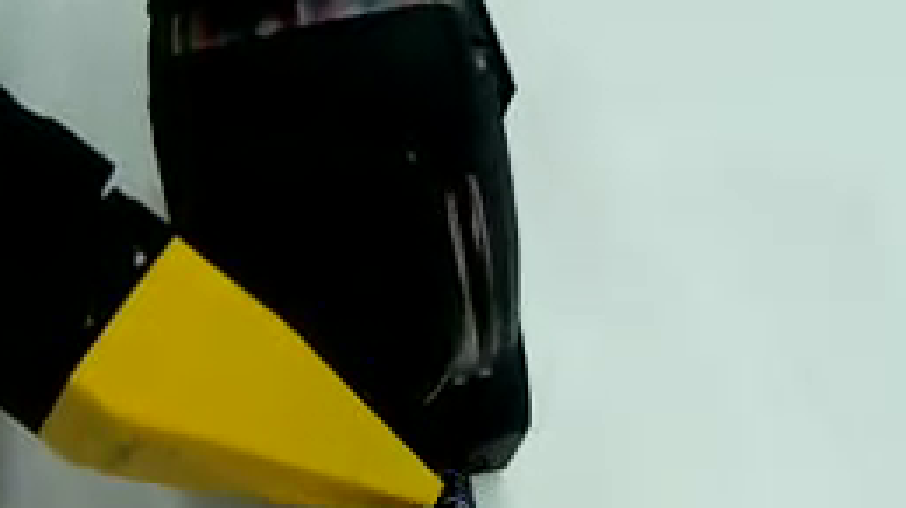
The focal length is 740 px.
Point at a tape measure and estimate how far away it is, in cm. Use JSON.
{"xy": [341, 159], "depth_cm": 8.2}
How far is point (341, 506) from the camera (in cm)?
8.6
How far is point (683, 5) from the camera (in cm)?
19.2
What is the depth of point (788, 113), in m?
0.173
